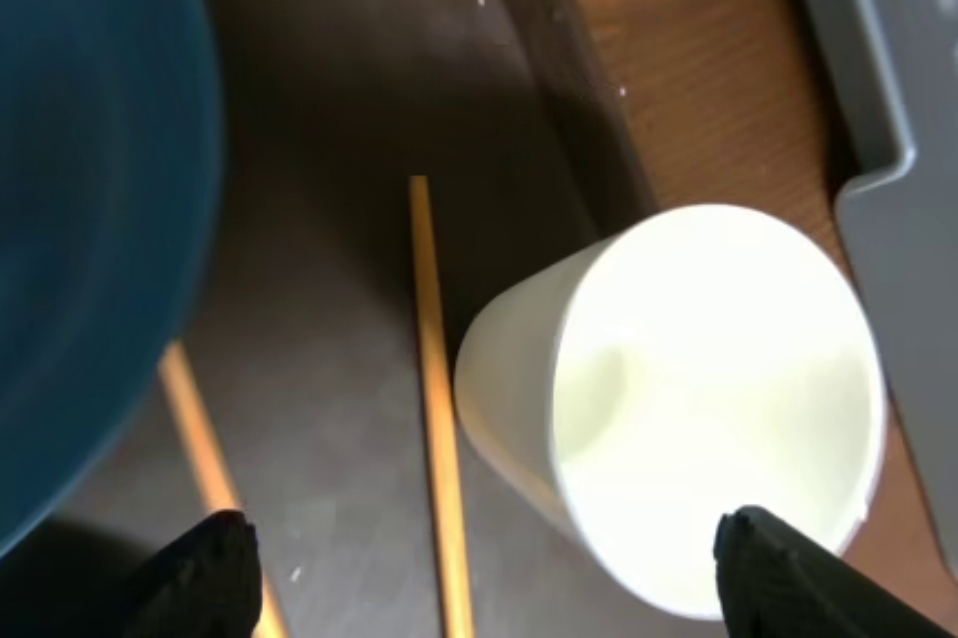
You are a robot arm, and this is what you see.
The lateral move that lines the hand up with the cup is 49 millimetres right.
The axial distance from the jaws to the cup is 90 millimetres.
